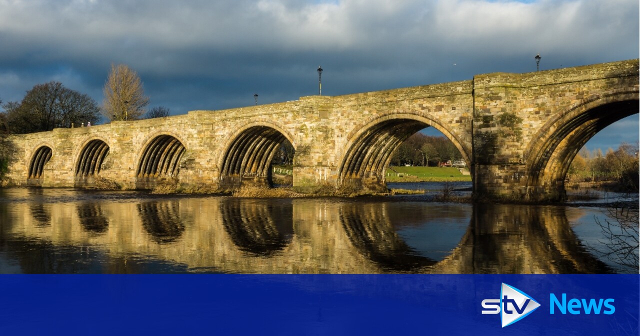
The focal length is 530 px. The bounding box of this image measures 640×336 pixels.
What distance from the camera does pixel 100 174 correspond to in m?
47.5

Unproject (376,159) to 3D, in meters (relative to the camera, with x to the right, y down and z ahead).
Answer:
(3.60, -0.56, 34.16)

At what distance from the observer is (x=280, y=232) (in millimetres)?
14828

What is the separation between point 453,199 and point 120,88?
48.6 m

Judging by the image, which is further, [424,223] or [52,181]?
[52,181]

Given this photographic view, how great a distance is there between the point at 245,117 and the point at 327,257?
27365mm

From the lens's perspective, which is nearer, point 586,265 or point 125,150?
point 586,265

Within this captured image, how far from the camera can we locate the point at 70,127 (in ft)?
255

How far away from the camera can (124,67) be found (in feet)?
210

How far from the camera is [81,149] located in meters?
51.9

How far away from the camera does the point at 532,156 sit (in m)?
24.3

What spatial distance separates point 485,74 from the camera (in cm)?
2550

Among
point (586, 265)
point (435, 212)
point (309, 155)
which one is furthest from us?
point (309, 155)

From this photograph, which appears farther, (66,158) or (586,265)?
(66,158)

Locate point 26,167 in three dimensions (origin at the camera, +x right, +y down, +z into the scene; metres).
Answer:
(-32.52, -0.03, 59.12)

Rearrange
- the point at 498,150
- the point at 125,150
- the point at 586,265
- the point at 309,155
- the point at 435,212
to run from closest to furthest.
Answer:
the point at 586,265
the point at 435,212
the point at 498,150
the point at 309,155
the point at 125,150

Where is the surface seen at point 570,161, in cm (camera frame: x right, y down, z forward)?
(1218, -30, 2600)

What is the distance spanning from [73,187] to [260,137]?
23.7 meters

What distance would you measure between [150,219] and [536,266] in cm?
1355

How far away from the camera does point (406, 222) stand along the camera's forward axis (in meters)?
17.1

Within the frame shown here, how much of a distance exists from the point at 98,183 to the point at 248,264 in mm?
41303

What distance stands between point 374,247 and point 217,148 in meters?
28.7

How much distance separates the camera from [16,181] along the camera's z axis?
59.4 m
